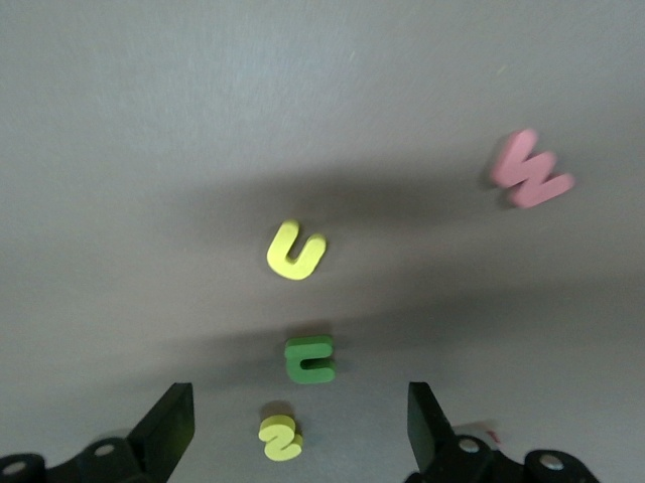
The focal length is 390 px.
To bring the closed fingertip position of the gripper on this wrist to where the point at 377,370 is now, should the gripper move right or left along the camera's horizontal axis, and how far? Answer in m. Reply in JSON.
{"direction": "right", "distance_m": 0.038}

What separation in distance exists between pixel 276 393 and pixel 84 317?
0.10 meters

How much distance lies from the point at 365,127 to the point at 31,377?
8.35 inches

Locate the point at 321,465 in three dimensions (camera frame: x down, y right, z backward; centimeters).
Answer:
(12.7, -0.2, -22.4)

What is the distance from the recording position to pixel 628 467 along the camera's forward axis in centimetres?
23.1

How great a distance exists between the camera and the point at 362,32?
16.2 cm

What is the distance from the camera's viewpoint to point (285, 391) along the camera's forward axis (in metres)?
0.21

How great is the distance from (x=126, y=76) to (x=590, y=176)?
213mm

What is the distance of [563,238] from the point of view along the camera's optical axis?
0.19 metres

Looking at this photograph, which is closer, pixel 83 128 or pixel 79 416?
pixel 83 128

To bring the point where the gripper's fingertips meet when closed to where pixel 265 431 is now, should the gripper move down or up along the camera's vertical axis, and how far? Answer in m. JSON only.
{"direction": "down", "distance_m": 0.037}

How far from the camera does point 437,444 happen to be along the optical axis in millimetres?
114

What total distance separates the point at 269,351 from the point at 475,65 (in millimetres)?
166

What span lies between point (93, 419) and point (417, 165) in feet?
0.71

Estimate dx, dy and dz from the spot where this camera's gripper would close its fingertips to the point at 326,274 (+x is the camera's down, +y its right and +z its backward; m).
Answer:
(-0.048, 0.011, -0.027)

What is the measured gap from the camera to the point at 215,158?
0.17m

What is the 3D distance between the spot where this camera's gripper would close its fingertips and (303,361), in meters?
0.04

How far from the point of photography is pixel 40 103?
0.17m

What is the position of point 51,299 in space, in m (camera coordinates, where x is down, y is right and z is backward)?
(0.026, -0.135, -0.191)

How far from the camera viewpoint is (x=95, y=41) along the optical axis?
0.16m

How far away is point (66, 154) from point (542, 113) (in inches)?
8.40

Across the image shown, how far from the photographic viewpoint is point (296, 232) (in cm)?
17.9

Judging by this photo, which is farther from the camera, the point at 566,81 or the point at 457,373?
the point at 457,373

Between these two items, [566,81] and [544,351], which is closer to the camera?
[566,81]

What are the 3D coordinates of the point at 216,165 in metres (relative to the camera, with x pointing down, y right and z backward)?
(-0.036, -0.049, -0.175)
